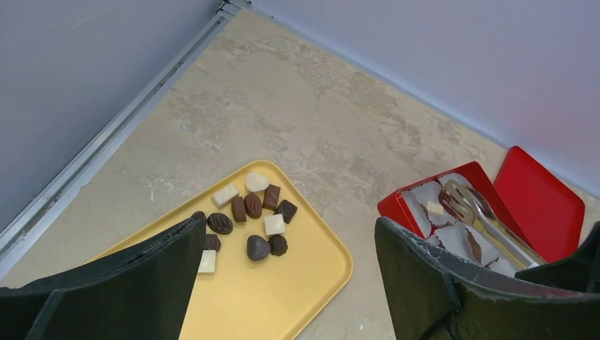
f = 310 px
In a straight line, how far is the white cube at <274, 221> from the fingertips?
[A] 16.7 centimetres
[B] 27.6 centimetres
[B]
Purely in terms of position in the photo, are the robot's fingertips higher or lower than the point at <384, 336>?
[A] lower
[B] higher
[B]
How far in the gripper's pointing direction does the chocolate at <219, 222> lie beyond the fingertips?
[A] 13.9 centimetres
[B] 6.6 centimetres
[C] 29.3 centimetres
[A]
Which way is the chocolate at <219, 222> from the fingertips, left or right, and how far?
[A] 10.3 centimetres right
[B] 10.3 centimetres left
[B]
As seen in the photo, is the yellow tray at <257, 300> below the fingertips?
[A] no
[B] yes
[B]
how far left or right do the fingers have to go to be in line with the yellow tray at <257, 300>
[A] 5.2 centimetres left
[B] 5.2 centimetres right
[A]
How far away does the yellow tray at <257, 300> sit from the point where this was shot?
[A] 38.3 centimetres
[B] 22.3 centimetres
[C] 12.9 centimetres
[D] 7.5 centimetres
[A]
